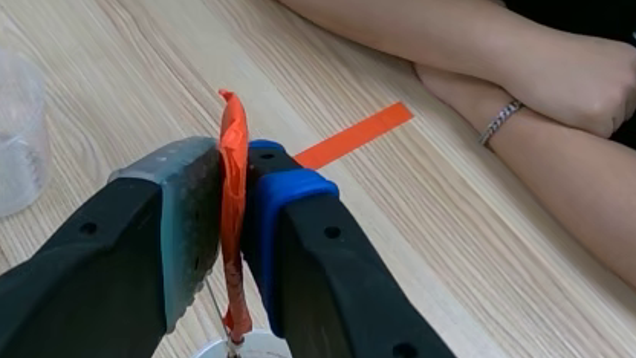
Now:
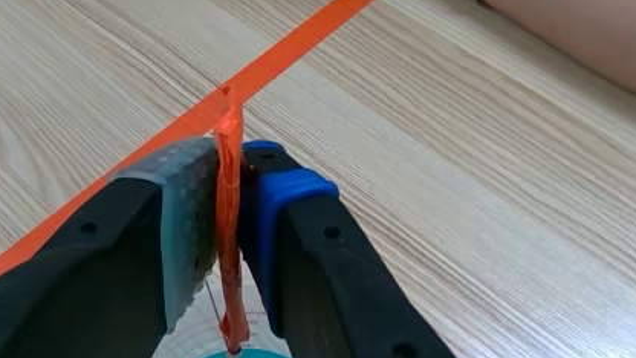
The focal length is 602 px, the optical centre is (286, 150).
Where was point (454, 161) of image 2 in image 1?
[436, 270]
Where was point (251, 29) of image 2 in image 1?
[305, 124]
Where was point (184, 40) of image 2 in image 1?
[251, 121]
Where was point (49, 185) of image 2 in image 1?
hidden
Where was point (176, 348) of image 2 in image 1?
out of view
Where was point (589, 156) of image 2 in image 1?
[538, 291]
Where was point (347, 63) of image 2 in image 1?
[373, 171]
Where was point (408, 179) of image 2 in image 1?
[399, 277]
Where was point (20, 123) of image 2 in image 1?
[115, 160]
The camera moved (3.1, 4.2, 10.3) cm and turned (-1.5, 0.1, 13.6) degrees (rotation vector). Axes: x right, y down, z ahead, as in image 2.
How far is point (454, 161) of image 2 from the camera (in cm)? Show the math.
In image 1: (436, 270)
Lens distortion: small
Without the rotation = (436, 270) rotated by (1.5, -0.1, -13.6) degrees = (456, 216)
Shift in y = 216 - 161 = 55 px
Pixels from centre = 216 - 150 = 66 px
Depth = (focal length * move down - pixels from centre * move ahead) / shift = (602 * 4.2 - 66 * 10.3) / 55 = (2528.4 - 679.8) / 55 = 1848.6 / 55 = 33.6 cm
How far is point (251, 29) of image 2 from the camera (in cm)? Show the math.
In image 1: (305, 124)
Lens distortion: small
Without the rotation = (305, 124) rotated by (1.5, -0.1, -13.6) degrees = (295, 105)
Shift in y = 105 - 29 = 76 px
Pixels from centre = 105 - 150 = -45 px
Depth = (focal length * move down - pixels from centre * move ahead) / shift = (602 * 4.2 - (-45) * 10.3) / 76 = (2528.4 - (-463.5)) / 76 = 2991.9 / 76 = 39.4 cm
